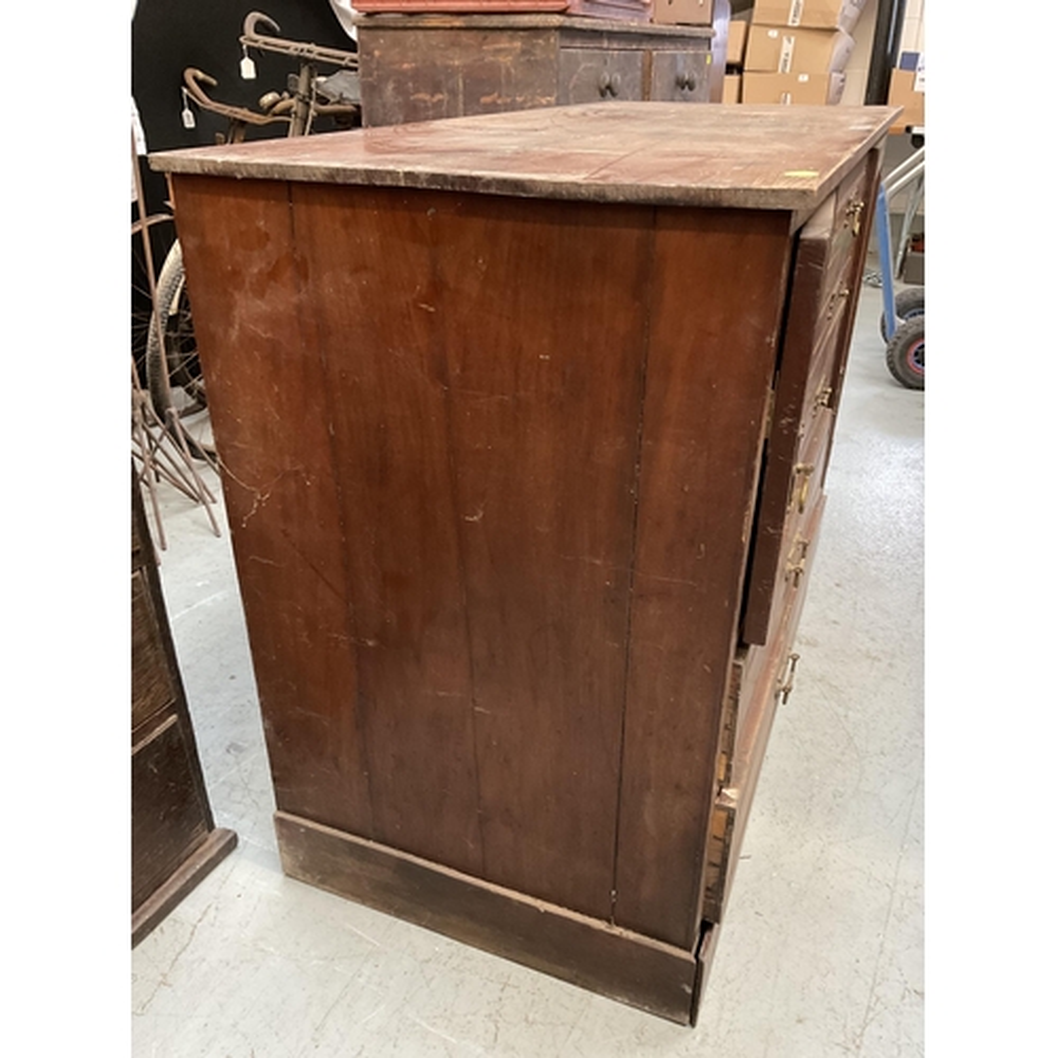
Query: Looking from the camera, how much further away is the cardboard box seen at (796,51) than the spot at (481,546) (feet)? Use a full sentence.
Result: Seen from the camera, the cardboard box seen at (796,51) lies further off than the spot at (481,546) by about 9.9 feet.
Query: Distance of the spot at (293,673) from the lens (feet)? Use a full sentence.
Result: Relative to the camera, the spot at (293,673) sits at a depth of 6.8 feet.
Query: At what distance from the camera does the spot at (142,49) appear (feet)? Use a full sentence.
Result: The distance from the camera to the spot at (142,49) is 11.6 feet.
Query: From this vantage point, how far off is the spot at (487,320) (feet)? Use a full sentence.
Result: Seen from the camera, the spot at (487,320) lies at a depth of 5.8 feet.
